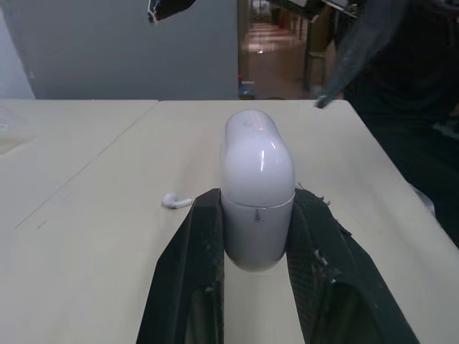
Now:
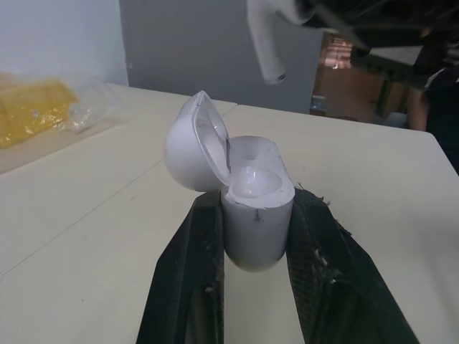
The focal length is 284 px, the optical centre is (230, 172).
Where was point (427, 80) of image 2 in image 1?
moved
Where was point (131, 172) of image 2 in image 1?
[38, 199]
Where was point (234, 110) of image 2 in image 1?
[156, 108]
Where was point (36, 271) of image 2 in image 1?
out of view
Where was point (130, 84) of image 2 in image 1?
[35, 96]
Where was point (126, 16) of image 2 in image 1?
[11, 16]
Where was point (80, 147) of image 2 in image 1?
out of view
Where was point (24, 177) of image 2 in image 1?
out of view
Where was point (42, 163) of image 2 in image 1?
out of view
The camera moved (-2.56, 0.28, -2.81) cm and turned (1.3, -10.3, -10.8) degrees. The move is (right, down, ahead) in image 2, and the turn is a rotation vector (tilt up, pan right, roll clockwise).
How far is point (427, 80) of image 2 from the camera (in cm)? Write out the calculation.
In image 1: it moved, so can't triangulate
Depth ≈ 10.9 cm
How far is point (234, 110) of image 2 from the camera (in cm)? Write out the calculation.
In image 1: (156, 108)
Lens distortion: small
Without the rotation = (156, 108) rotated by (-1.3, 10.3, 10.8) degrees = (221, 109)
Shift in x = 221 - 234 = -13 px
Pixels from centre = 221 - 230 = -9 px
Depth = (focal length * move right - pixels from centre * move ahead) / shift = (284 * (-2.56) - (-9) * (-2.81)) / (-13) = (-727.04 - 25.29) / (-13) = -752.33 / (-13) = 57.9 cm
